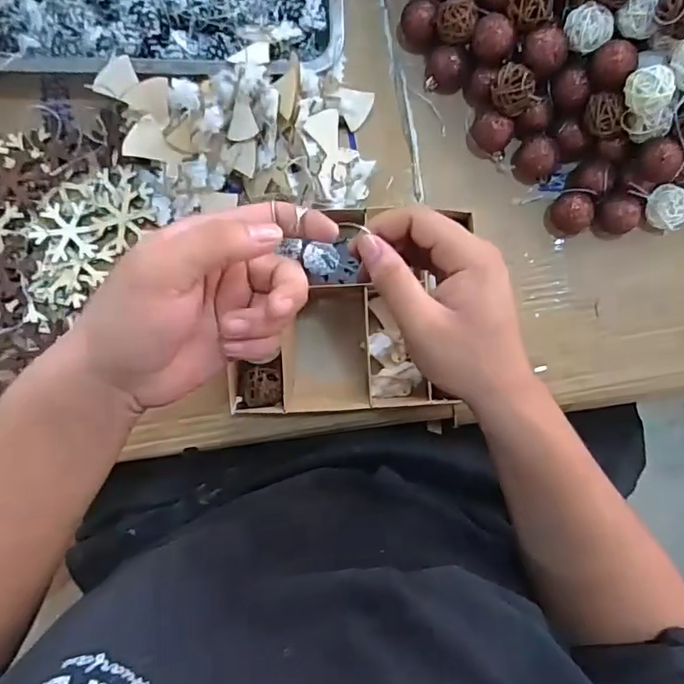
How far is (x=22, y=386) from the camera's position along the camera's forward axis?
0.287 m

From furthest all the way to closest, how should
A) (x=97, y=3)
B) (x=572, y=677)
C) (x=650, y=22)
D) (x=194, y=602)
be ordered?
(x=97, y=3) > (x=650, y=22) > (x=194, y=602) > (x=572, y=677)

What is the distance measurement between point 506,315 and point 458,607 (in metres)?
0.155

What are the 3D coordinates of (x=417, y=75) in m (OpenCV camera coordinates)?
(0.074, -0.251, 0.497)

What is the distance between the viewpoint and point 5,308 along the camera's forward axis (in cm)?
49.7

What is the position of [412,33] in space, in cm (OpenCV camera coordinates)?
(6.6, -28.1, 47.8)

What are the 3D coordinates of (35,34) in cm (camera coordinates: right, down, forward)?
(-24.1, -24.8, 46.4)

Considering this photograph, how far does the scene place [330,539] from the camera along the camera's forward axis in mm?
355

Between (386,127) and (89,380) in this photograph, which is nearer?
(89,380)

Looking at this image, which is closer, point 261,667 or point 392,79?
point 261,667

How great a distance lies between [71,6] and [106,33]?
0.029 meters

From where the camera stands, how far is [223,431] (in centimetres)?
50.3

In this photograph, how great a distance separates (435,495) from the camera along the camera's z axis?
17.14 inches

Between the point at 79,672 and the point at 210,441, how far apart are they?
0.274m

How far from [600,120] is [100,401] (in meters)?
0.423

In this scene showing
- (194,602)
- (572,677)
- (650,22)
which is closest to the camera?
(572,677)

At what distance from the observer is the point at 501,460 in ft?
1.163

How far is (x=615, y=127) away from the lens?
42.8 centimetres

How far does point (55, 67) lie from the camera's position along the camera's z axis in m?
0.482

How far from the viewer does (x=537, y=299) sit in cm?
49.2

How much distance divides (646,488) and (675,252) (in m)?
0.919

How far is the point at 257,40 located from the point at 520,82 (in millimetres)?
222

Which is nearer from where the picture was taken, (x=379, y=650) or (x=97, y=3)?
(x=379, y=650)
